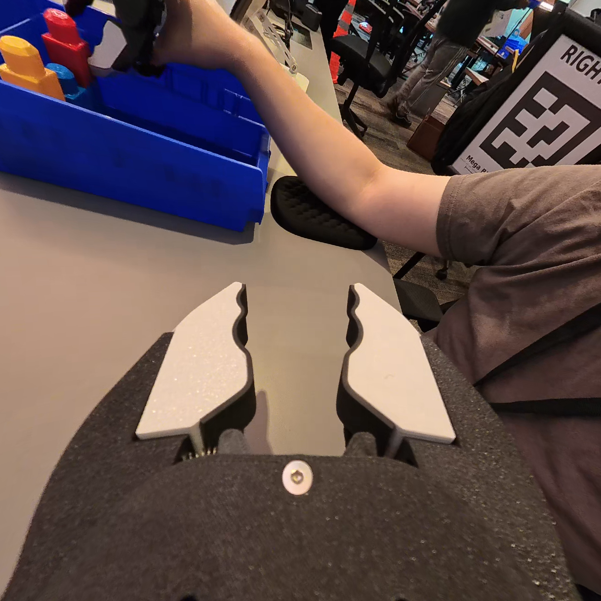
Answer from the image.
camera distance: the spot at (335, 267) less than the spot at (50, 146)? No.
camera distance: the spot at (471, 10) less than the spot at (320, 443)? No.
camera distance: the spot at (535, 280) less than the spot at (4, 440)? No.
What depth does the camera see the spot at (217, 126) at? 0.397 m.
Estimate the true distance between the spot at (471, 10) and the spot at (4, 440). 4.365 m.
